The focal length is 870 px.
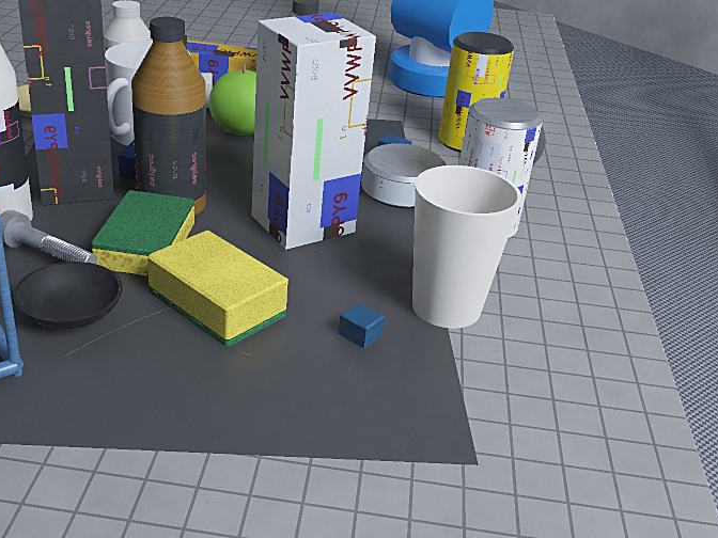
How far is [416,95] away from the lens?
113.0cm

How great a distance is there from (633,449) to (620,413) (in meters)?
0.037

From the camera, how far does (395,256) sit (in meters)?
0.792

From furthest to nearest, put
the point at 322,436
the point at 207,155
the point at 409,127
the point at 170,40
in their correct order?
the point at 409,127 > the point at 207,155 > the point at 170,40 > the point at 322,436

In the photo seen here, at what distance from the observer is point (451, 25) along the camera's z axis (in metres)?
1.069

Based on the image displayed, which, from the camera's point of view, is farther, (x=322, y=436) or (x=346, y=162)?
(x=346, y=162)

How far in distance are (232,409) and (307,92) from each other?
0.881ft

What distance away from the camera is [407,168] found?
2.847 feet

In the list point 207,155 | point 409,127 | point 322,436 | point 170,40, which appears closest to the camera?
point 322,436

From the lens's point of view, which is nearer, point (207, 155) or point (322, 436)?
point (322, 436)

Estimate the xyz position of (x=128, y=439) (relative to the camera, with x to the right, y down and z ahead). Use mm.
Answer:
(-152, 113, 568)

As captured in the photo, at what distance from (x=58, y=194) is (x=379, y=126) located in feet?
1.299

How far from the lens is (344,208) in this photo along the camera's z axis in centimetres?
79.8

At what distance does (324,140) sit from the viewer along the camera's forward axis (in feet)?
2.441

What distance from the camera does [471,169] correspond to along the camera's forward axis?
703mm

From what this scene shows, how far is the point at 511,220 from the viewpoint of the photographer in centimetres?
66.0

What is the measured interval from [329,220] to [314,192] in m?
0.038

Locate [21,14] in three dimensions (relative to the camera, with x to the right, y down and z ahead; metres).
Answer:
(-0.280, -0.212, 0.710)

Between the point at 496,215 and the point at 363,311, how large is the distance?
0.126 m

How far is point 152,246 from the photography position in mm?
718

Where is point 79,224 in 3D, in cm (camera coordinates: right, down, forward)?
(-25.6, -4.1, 78.7)

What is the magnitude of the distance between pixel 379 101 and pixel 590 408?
57.3 centimetres
